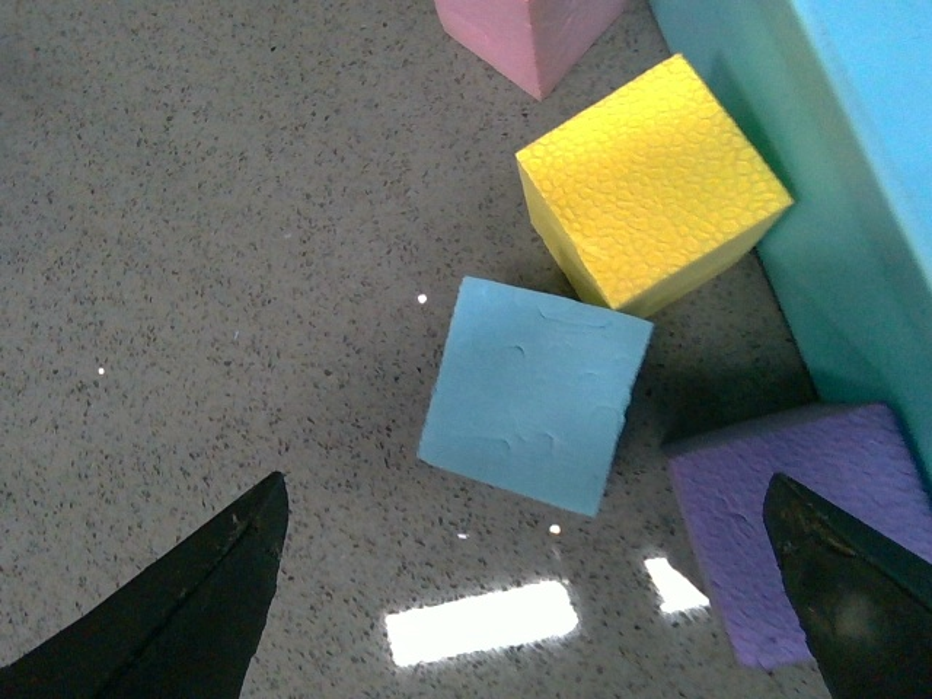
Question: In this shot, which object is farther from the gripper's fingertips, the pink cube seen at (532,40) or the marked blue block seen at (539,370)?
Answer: the pink cube

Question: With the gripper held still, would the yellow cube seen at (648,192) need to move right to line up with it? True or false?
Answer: false

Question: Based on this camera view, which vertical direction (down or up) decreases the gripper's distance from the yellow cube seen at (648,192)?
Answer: up

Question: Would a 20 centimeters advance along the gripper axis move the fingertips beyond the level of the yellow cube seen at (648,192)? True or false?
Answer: true

